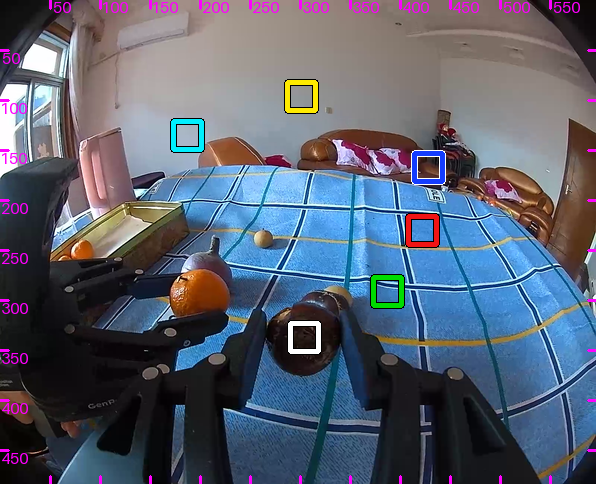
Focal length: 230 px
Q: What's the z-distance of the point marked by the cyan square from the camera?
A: Close to 197.9 centimeters.
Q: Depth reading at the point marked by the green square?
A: About 22.8 centimeters from the camera.
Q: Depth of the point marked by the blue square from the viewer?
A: About 273.3 centimeters.
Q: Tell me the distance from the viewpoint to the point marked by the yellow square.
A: Somewhere near 223.4 centimeters.
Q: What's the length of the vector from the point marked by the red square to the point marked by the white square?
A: roughly 28.2 centimeters
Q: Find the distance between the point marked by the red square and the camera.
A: Depth: 30.7 centimeters.
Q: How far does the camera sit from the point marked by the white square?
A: Maybe 10.6 centimeters.
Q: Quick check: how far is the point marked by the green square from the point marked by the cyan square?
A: Somewhere around 255.7 centimeters.
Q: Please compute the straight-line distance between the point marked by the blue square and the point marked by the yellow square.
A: approx 198.1 centimeters
